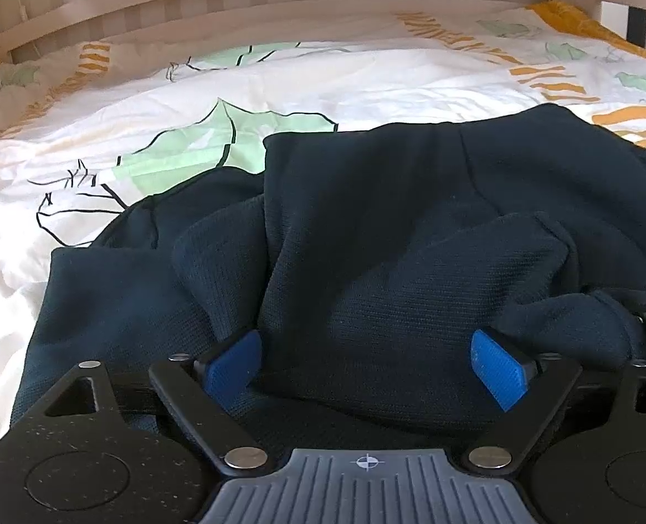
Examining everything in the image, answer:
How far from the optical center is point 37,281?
0.203 meters

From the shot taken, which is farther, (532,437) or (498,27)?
(498,27)

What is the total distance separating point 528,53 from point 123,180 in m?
0.691

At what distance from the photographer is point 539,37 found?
72.4 cm

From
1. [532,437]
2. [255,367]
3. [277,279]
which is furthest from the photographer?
[277,279]

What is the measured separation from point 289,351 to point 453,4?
1150mm

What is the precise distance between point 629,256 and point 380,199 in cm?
12.3

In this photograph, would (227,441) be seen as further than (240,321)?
No

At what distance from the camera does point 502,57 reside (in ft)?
1.839

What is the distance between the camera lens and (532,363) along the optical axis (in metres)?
0.092

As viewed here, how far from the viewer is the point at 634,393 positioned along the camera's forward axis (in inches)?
2.63

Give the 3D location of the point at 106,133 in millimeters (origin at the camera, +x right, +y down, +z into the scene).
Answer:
(-265, -149, 430)

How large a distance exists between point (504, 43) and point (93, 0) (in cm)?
104.5

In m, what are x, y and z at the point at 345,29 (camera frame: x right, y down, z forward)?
(0.038, -0.499, 0.785)

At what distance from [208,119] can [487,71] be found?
0.370 m

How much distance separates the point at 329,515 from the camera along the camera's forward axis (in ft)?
0.166

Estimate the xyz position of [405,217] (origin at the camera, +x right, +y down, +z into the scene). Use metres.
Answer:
(0.036, -0.019, 0.177)

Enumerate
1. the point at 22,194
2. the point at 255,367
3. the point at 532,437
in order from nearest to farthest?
the point at 532,437 → the point at 255,367 → the point at 22,194

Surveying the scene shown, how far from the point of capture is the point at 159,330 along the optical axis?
0.524 feet

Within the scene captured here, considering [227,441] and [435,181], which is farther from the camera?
[435,181]

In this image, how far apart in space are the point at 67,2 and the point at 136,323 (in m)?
1.201

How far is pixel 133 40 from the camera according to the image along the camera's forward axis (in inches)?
35.30

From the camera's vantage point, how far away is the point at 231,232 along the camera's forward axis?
0.167 meters
